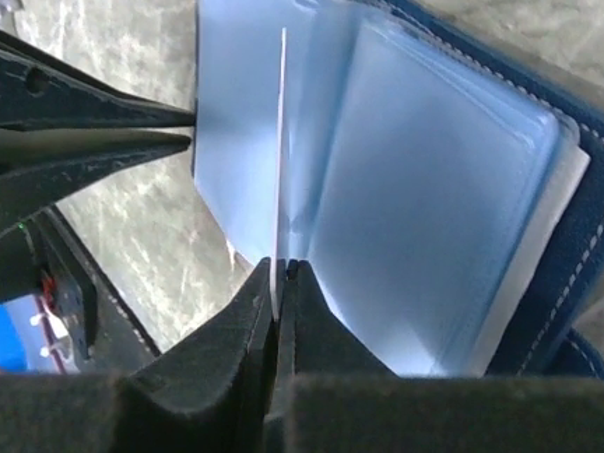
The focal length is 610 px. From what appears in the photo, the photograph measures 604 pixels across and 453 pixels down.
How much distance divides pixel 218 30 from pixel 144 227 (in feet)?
0.559

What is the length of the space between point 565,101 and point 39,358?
60.4 centimetres

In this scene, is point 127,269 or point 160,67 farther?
point 127,269

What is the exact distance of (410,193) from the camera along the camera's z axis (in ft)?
0.424

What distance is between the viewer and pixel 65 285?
43.7cm

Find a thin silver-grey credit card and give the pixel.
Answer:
(281,143)

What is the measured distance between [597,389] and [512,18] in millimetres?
107

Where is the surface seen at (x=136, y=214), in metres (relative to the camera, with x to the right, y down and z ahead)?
(-0.088, -0.007, 0.322)

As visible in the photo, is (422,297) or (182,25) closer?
(422,297)

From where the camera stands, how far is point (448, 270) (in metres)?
0.127

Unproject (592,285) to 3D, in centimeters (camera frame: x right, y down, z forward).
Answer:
(5.7, 1.2, 11.8)

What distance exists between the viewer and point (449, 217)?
0.122 metres

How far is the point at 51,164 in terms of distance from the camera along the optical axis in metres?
0.180

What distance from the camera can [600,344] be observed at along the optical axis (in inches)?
5.02

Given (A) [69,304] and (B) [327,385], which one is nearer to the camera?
(B) [327,385]

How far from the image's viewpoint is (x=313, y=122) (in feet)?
0.481

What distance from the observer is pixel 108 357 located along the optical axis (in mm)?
425

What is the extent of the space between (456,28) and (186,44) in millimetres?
130
